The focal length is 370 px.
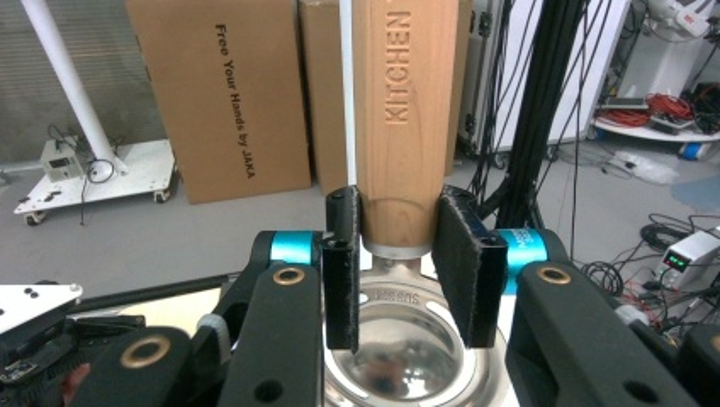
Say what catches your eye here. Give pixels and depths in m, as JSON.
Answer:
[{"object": "wooden-handled spoon", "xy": [405, 111], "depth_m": 0.094}]

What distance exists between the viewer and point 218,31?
150.2 centimetres

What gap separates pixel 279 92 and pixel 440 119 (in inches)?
67.82

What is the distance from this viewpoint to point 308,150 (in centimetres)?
193.9

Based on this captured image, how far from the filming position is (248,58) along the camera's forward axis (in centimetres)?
158.8

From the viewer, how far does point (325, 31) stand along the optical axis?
1505mm

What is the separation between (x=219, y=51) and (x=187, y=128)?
0.379m

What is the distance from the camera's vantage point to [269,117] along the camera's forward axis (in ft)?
5.743

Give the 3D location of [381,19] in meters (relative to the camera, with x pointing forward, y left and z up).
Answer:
(0.086, -0.005, 0.043)

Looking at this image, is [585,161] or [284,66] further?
[585,161]

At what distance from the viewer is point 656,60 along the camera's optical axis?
221.3cm

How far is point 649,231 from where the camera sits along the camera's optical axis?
1.603 meters

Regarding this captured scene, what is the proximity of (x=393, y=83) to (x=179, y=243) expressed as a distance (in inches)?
70.11

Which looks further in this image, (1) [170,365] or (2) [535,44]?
(2) [535,44]

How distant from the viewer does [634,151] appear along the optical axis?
7.318 feet

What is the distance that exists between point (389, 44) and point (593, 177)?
2323mm

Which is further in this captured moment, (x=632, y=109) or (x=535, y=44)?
(x=632, y=109)

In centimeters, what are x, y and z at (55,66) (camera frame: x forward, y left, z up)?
(169.3, 140.8, 62.9)
